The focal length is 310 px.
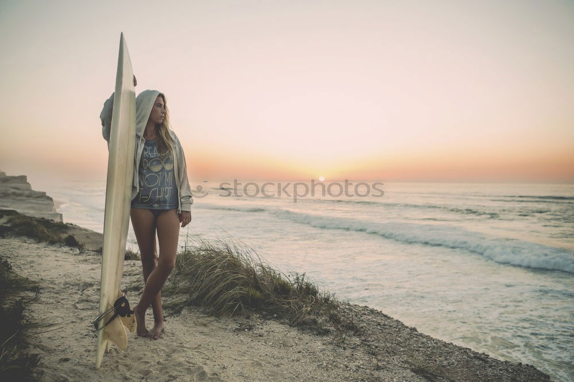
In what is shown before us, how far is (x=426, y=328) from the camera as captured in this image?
182 inches

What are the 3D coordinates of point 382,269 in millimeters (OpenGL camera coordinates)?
(2420, -1984, -7895)

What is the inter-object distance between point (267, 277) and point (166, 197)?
2248 mm

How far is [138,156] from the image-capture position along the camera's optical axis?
2463 mm

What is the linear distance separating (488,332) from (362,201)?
26.8 m

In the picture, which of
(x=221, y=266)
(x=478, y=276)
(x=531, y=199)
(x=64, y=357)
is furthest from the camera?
(x=531, y=199)

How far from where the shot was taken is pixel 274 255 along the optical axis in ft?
29.4

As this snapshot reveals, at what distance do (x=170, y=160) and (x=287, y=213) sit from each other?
64.5ft

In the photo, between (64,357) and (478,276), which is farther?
(478,276)

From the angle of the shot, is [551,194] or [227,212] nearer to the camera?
[227,212]

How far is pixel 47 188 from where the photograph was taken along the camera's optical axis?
47312mm

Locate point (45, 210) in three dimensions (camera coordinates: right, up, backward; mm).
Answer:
(-9536, -781, -12289)

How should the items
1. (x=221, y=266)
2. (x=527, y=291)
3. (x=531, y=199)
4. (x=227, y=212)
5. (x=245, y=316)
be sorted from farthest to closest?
(x=531, y=199), (x=227, y=212), (x=527, y=291), (x=221, y=266), (x=245, y=316)

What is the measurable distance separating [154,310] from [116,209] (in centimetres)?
111

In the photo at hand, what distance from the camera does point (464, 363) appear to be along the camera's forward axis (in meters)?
3.30

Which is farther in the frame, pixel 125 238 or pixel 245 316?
pixel 245 316

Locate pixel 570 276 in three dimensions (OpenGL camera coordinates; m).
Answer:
(7.24, -2.19, -7.96)

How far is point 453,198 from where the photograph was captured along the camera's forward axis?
31703mm

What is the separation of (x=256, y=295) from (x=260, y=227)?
434 inches

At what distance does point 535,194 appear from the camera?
32.3 meters

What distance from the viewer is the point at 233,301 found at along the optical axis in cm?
371

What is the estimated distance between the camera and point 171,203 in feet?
8.39

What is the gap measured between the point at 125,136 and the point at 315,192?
148ft
